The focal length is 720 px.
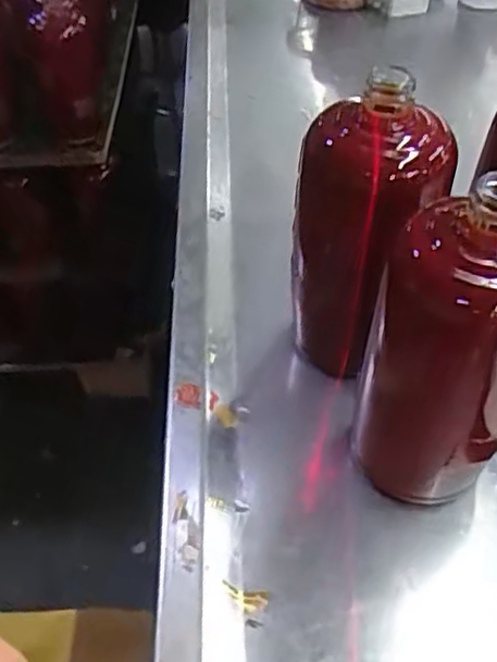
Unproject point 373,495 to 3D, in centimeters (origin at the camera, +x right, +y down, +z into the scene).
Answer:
(7.2, 9.5, 42.4)

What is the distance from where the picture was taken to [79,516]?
48.42 inches

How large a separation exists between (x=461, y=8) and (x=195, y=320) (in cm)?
66.0

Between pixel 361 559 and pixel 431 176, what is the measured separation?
0.211 metres

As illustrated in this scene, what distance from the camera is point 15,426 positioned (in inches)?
49.55

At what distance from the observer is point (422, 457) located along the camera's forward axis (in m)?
0.425

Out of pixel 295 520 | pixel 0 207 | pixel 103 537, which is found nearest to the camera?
pixel 295 520

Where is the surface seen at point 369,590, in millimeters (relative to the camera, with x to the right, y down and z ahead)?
(63, 135, 381)

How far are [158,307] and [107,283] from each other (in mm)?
96

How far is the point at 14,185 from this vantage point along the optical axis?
1.067 metres

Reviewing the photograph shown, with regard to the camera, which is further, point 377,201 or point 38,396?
point 38,396

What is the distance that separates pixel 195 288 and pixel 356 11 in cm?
57.4

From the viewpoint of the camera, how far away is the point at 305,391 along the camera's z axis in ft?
1.567

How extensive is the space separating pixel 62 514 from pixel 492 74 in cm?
95.0

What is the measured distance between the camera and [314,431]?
0.452 metres

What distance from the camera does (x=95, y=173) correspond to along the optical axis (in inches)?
39.38

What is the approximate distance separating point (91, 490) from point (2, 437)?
0.183 m

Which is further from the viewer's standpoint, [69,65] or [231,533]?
[69,65]

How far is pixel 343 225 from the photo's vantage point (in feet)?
1.410

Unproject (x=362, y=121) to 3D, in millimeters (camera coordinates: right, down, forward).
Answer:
(60, -110, 382)

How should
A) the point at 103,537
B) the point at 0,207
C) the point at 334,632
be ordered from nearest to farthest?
the point at 334,632 → the point at 0,207 → the point at 103,537

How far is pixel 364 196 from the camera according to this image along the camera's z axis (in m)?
0.402

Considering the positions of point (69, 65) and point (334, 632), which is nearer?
point (334, 632)
